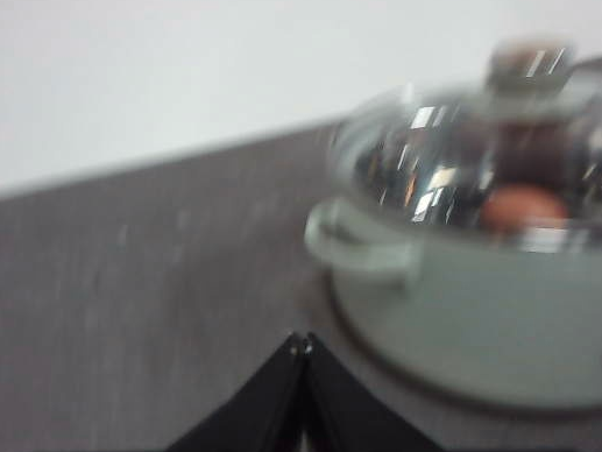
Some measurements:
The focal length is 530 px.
I'd like the distance from the camera to the spot at pixel [432, 402]. Tell me briefly.
33.4 cm or so.
Who's farther from the camera here, the reddish-brown egg located at [523, 207] or the pot located at [503, 302]? Tell me briefly.
the reddish-brown egg
Where along the depth axis is the spot at pixel [23, 318], counting from the camera? Tell me briefly.
46.7 cm.
dist the pot located at [503, 302] to the reddish-brown egg located at [523, 207]? Tell me briefly.
Straight line: 15.2 cm.
Work out whether the spot at pixel [195, 304] or the spot at pixel [229, 143] is the more distant one. Tell me briefly.
That's the spot at pixel [229, 143].
Let me know the depth of the spot at pixel [516, 210]. Tell me briefly.
Looks like 38.5 cm.
